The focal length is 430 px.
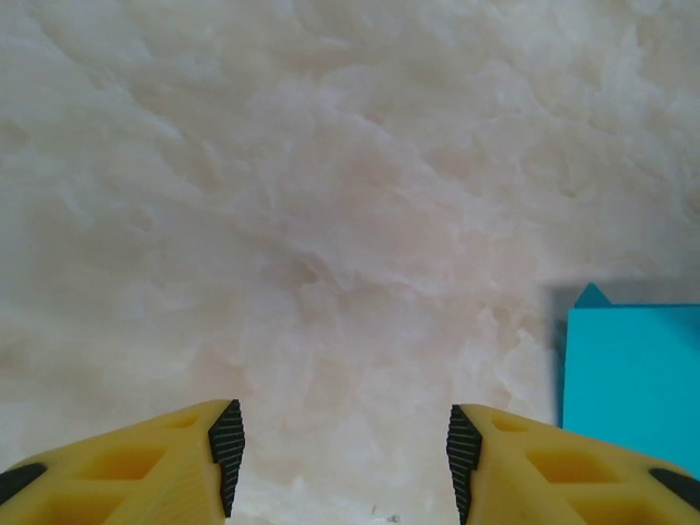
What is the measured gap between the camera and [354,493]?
17.8cm

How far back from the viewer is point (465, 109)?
0.211 meters

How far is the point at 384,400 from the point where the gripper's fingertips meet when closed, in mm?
96

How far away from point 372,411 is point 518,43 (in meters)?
0.201

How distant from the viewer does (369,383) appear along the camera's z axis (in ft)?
0.604

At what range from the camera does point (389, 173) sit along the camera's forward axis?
19.7 cm

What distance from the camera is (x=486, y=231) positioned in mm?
207

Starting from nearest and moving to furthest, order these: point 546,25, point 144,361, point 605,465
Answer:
point 605,465 → point 144,361 → point 546,25

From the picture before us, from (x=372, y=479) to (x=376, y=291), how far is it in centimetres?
7.9

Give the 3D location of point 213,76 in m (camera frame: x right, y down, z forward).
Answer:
(-0.055, -0.081, 0.181)

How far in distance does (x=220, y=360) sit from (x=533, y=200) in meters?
0.167

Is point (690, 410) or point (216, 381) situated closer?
point (216, 381)

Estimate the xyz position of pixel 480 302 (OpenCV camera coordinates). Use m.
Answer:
(0.065, 0.017, 0.202)

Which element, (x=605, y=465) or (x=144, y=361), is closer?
(x=605, y=465)

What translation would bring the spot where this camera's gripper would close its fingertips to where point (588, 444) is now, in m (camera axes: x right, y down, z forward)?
(0.040, -0.005, -0.023)

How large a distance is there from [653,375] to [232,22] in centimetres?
25.4

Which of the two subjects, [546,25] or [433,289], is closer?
[433,289]

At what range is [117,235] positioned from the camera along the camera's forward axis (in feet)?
0.541

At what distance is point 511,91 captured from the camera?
21.9 centimetres

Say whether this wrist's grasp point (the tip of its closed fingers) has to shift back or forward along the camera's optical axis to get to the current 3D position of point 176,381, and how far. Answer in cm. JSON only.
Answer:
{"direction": "forward", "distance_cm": 7.1}

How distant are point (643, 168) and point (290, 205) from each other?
0.200 m

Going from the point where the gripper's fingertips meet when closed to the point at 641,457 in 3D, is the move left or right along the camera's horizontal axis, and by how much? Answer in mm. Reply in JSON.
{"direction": "right", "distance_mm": 46}

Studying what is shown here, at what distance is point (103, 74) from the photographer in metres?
0.170

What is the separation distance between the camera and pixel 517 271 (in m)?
0.209

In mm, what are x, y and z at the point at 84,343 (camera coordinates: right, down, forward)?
(-96, 29, 158)

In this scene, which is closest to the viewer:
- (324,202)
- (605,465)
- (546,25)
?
(605,465)

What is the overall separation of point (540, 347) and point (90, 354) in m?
0.196
